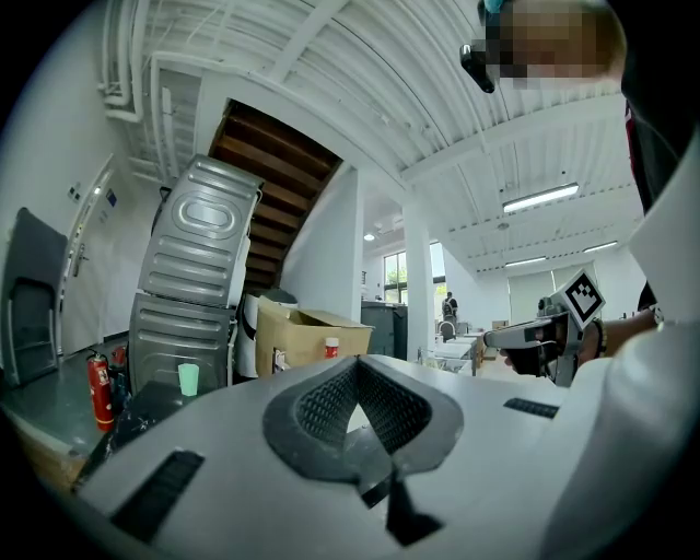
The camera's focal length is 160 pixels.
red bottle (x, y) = (x=330, y=348)
